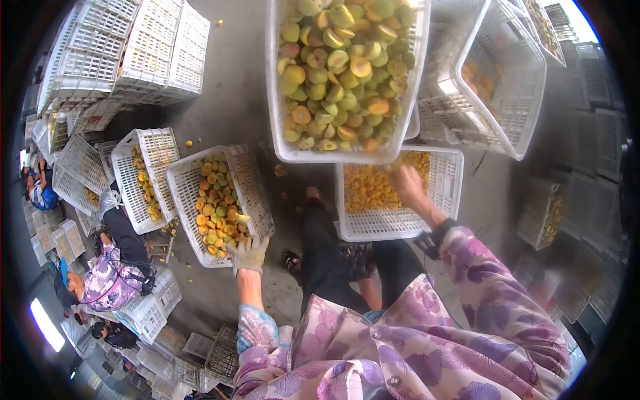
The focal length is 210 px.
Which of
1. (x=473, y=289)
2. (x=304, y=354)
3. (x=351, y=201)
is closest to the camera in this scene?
(x=473, y=289)

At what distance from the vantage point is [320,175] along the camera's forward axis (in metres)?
1.031

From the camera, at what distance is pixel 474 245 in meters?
0.293

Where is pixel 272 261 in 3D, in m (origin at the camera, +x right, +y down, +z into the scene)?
(-0.300, 0.409, 1.132)

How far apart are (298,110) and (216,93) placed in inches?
25.93

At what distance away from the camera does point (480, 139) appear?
1.616 feet

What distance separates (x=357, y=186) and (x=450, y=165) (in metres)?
0.436

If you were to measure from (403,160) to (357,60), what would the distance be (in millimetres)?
613

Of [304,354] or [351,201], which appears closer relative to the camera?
[304,354]

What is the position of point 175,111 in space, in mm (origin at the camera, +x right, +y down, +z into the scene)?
(-823, -447, 859)

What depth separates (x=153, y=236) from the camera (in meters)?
1.052

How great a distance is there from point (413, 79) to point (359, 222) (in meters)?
0.614

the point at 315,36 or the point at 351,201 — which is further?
the point at 351,201

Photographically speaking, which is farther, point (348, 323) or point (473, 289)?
point (348, 323)

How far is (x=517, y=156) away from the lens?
1.195 ft

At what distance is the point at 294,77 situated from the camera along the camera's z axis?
1.455 feet

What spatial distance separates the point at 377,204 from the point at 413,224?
0.206 metres

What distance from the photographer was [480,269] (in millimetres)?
252

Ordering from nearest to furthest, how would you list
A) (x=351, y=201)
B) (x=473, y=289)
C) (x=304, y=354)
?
(x=473, y=289)
(x=304, y=354)
(x=351, y=201)

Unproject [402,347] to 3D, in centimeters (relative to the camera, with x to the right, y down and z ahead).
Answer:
(10.8, 21.0, 20.3)

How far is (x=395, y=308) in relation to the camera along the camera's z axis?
1.288 feet

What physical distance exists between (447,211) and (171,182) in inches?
47.08

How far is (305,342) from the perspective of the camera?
353 millimetres
